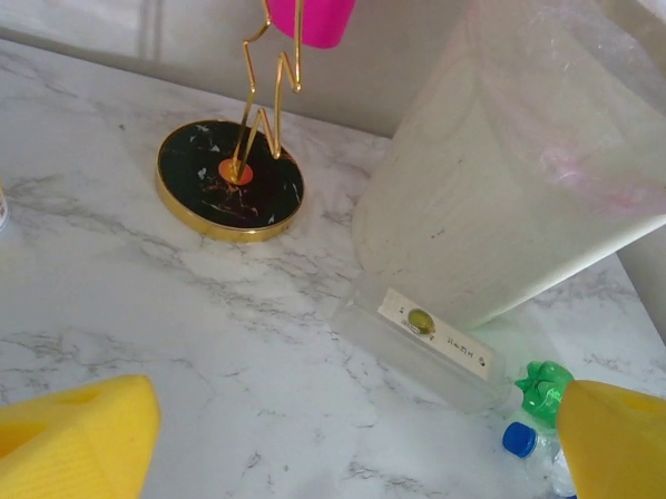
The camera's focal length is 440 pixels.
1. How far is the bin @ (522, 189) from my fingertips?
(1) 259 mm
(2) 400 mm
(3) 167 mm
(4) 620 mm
(1)
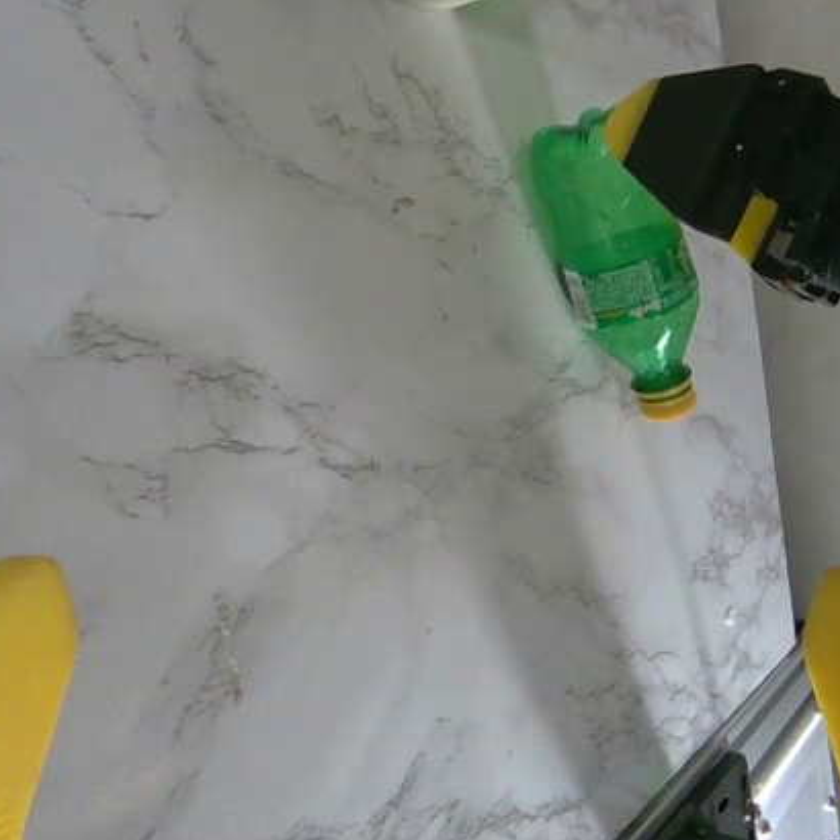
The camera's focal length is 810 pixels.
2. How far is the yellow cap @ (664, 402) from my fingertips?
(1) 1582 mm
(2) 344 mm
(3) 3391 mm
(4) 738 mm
(2)
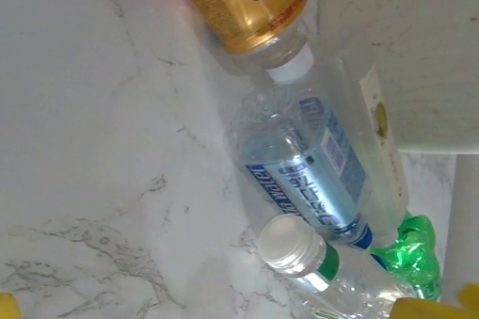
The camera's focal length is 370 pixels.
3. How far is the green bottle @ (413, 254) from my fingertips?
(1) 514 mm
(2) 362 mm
(2)
